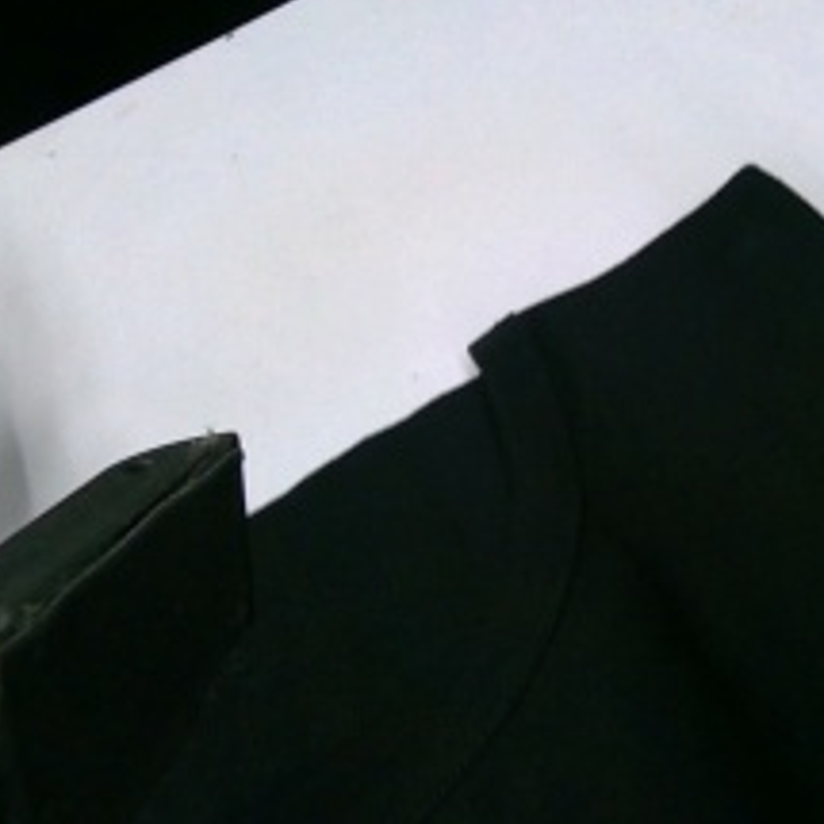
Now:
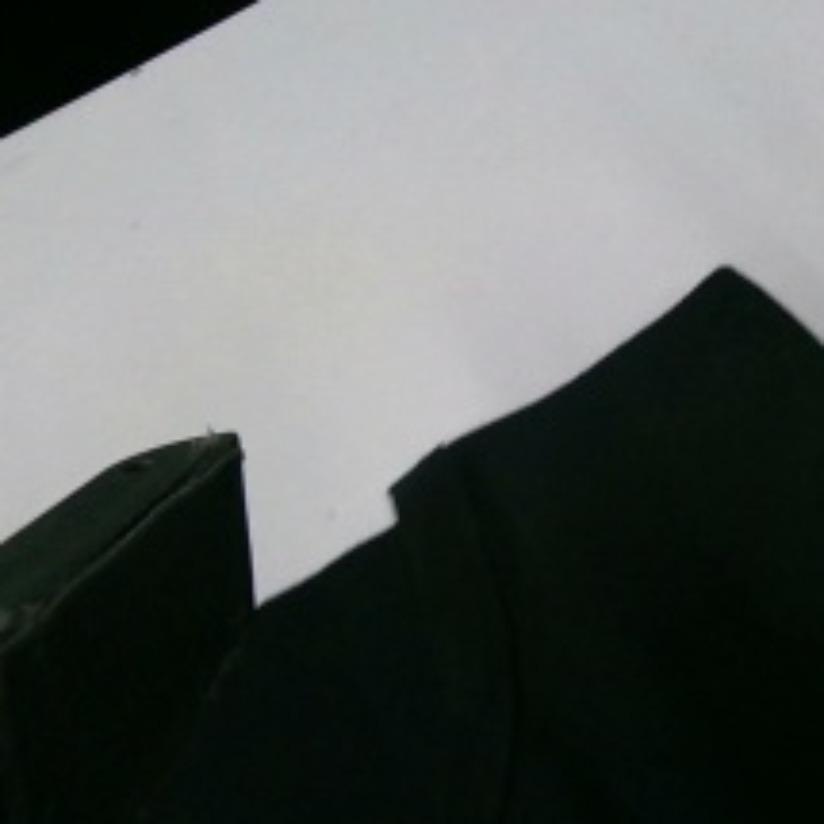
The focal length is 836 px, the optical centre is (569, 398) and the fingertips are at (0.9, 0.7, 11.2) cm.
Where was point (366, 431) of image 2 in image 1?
[444, 305]
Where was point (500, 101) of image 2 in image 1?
[552, 51]
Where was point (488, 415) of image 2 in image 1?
[552, 289]
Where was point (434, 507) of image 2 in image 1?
[510, 364]
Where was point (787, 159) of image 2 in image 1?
[802, 85]
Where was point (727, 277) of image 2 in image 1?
[753, 173]
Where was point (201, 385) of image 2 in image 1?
[300, 276]
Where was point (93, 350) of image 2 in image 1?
[203, 254]
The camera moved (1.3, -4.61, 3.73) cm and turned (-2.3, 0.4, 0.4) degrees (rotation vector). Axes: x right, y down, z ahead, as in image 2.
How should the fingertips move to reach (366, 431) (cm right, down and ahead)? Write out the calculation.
Same point in image 1: (444, 305)
Lens distortion: small
Without the rotation = (444, 305) rotated by (2.3, -0.4, -0.4) degrees = (437, 272)
Parallax in y = 272 - 431 = -159 px
Pixels from centre = 272 - 398 = -126 px
Depth = (focal length · move down - pixels from centre · move ahead) / parallax = (836 · (-4.61) - (-126) · 3.73) / (-159) = (-3853.96 - (-469.98)) / (-159) = -3383.98 / (-159) = 21.3 cm
Right of the camera = (x - centre x) · depth / focal length = (366 - 569) · 21.3 / 836 = -5.2 cm
Down from the camera = (y - centre y) · depth / focal length = (431 - 398) · 21.3 / 836 = 0.8 cm
Offset = (right, down, depth) - fingertips = (-5.2, 0.8, 21.3) - (0.9, 0.7, 11.2) = (-6.1, 0.1, 10.1) cm
If I closed now, would that point be between the fingertips? no
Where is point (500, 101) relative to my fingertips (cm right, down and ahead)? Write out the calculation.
Same point in image 1: (552, 51)
Lens distortion: small
Without the rotation = (552, 51) rotated by (2.3, -0.4, -0.4) degrees = (543, 11)
Parallax in y = 11 - 101 = -90 px
Pixels from centre = 11 - 398 = -387 px
Depth = (focal length · move down - pixels from centre · move ahead) / parallax = (836 · (-4.61) - (-387) · 3.73) / (-90) = (-3853.96 - (-1443.51)) / (-90) = -2410.45 / (-90) = 26.8 cm
Right of the camera = (x - centre x) · depth / focal length = (500 - 569) · 26.8 / 836 = -2.2 cm
Down from the camera = (y - centre y) · depth / focal length = (101 - 398) · 26.8 / 836 = -9.5 cm
Offset = (right, down, depth) - fingertips = (-2.2, -9.5, 26.8) - (0.9, 0.7, 11.2) = (-3.1, -10.2, 15.6) cm
If I closed now, would that point be between the fingertips? no
